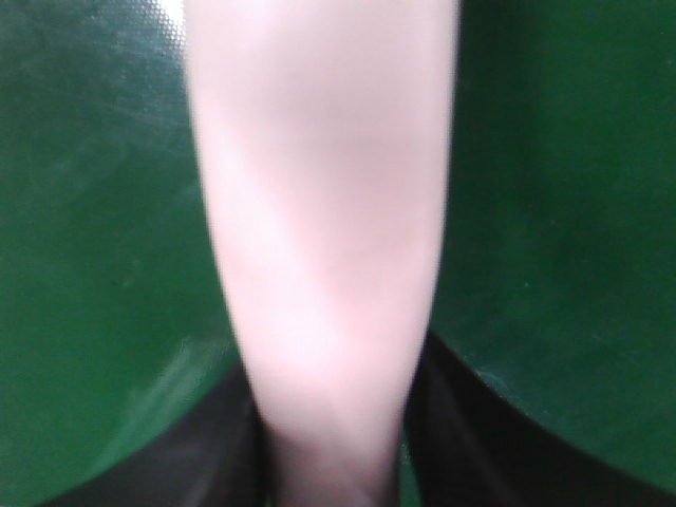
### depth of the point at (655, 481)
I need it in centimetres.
16.8

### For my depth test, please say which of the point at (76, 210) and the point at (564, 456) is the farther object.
point at (76, 210)

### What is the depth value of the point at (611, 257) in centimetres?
14.5

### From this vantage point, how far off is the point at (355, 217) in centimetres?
7.6

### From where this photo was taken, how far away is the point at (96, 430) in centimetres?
18.1

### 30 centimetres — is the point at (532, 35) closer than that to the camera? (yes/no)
Yes.

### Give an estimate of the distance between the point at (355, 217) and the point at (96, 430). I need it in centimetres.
15.2

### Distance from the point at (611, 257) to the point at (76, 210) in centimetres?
15.1

